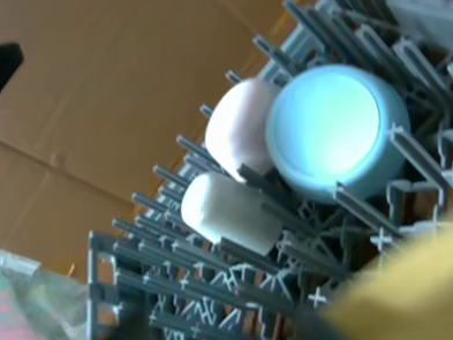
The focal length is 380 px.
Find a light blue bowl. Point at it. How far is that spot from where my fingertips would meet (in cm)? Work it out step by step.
Where the fingertips would meet: at (218, 332), depth ≈ 9.5 cm
Light blue bowl: at (336, 110), depth ≈ 28.5 cm
Forward = object depth - fingertip depth = 28.5 - 9.5 = 19.0 cm
Right of the fingertips ≈ 8.9 cm
Down from the fingertips ≈ -10.0 cm
Straight-line distance = √(forward² + right² + down²) = √(19.0² + 8.9² + (-10.0)²) = 23.2 cm
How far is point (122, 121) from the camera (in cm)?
63.3
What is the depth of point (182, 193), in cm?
53.9
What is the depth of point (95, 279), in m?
0.52
